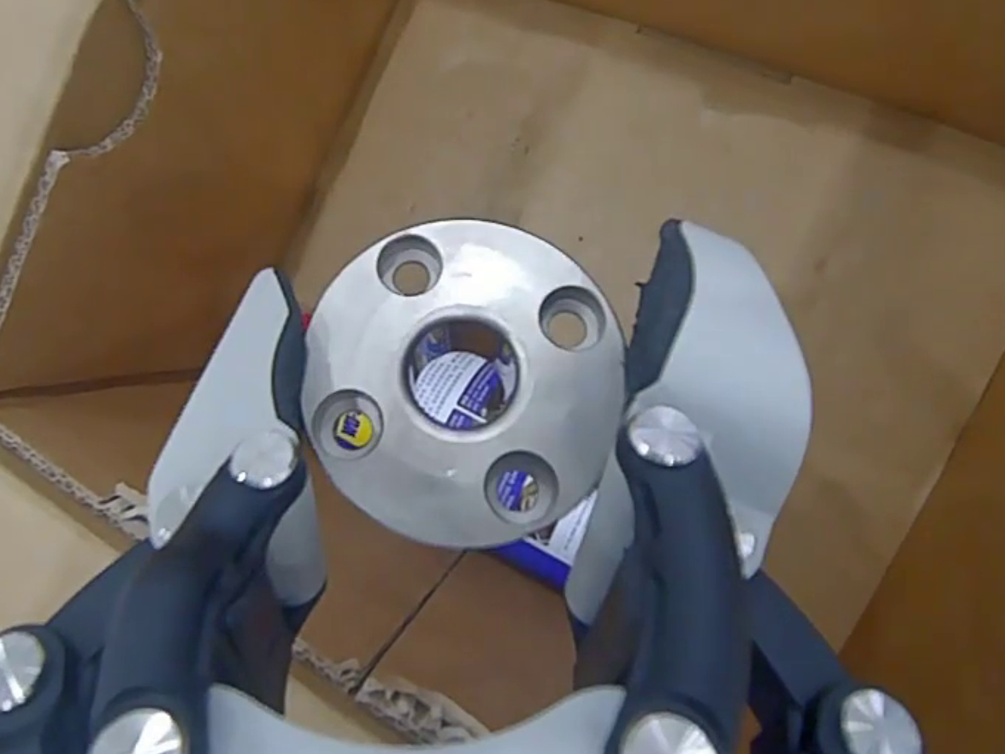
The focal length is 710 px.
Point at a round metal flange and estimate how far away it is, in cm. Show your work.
Pixel: (477, 315)
Endpoints: (463, 220), (463, 548)
Span in the image = 548 - 220 = 328 px
Actual span ~ 5.4 cm
Distance = focal length * actual span / span in the image = 710 * 5.4 / 328 = 11.7 cm
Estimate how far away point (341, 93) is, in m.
0.323
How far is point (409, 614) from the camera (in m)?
0.205
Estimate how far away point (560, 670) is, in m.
0.208
